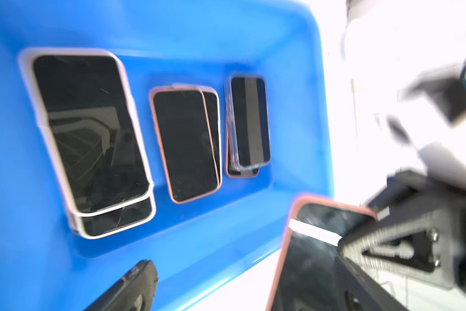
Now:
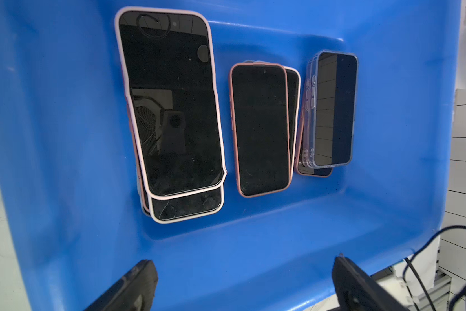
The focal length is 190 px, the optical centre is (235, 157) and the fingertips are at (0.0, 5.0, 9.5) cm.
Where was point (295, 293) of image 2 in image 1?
[221, 271]
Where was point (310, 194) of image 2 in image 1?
[240, 191]
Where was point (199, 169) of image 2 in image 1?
[125, 184]
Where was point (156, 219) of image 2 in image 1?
[87, 236]
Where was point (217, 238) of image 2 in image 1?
[152, 243]
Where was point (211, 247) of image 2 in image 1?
[148, 250]
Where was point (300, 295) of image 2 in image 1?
[227, 271]
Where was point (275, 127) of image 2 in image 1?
[198, 139]
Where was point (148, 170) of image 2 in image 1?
[74, 192]
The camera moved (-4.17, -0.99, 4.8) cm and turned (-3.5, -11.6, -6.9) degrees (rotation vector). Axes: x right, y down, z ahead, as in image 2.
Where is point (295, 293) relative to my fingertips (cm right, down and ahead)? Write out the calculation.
Same point in image 1: (221, 271)
Lens distortion: small
With the camera's turn undone = (221, 271) rotated by (3.5, 11.6, 6.9) degrees = (247, 255)
Shift in x = 247 − 295 = -48 px
Pixels from centre = 247 − 235 = 12 px
Depth = (focal length × move right − pixels from centre × move ahead) ÷ shift = (190 × (-4.17) − 12 × 4.8) ÷ (-48) = (-792.3 − 57.6) ÷ (-48) = -849.9 ÷ (-48) = 17.7 cm
Right of the camera ≈ 5.6 cm
Down from the camera ≈ 11.8 cm
Offset = (right, down, depth) − fingertips = (5.6, 11.8, 17.7) − (0.0, 5.0, 9.5) = (5.6, 6.8, 8.2) cm
Between the fingers? no
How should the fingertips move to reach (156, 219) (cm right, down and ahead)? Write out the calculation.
Same point in image 1: (87, 236)
Lens distortion: small, but non-square pixels can throw off triangulation
Estimated depth ≈ 19.1 cm
Right of the camera ≈ -8.0 cm
Down from the camera ≈ 5.9 cm
Offset = (right, down, depth) − fingertips = (-8.0, 5.9, 19.1) − (0.0, 5.0, 9.5) = (-8.0, 0.9, 9.6) cm
Between the fingers? no
